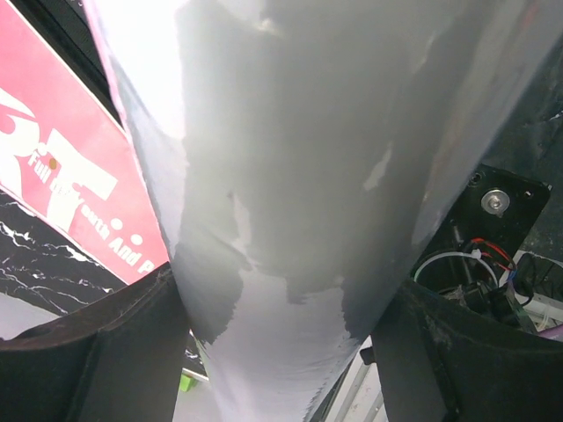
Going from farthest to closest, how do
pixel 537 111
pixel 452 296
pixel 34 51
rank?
pixel 34 51, pixel 537 111, pixel 452 296

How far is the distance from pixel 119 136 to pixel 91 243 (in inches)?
5.00

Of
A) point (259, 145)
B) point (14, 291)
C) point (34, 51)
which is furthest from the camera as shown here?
point (14, 291)

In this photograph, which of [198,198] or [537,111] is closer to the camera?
[198,198]

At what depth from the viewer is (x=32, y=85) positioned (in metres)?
0.353

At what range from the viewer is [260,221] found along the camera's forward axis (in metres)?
0.062

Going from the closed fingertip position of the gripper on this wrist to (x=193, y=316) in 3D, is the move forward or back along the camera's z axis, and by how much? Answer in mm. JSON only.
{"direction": "back", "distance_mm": 40}

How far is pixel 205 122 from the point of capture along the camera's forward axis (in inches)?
2.05

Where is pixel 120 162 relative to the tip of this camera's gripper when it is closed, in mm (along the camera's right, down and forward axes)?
(-150, -65, 207)

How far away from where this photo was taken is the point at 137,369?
89mm

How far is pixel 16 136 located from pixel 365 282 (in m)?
0.422

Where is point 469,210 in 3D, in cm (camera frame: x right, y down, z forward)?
(15.1, 0.0, 30.3)

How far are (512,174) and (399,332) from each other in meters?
0.243

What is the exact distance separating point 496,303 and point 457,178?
184mm

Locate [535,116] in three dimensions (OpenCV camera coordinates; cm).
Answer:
(18.0, -6.7, 26.8)

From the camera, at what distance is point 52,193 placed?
390mm

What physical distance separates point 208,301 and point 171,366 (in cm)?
3.8

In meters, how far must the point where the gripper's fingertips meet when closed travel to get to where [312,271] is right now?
0.080

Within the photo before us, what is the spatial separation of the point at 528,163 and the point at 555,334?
158mm

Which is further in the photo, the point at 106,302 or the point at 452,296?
the point at 452,296

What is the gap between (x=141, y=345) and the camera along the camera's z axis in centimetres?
9.0

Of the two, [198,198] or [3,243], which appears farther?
[3,243]

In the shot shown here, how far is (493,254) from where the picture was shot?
309mm

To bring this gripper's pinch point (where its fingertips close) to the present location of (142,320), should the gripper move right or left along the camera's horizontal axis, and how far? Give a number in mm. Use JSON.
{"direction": "left", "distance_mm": 33}

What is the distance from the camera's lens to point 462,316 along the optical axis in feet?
0.274

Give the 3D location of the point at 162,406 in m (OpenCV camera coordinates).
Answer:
(-0.034, 0.055, 0.107)

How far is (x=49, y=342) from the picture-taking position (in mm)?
64
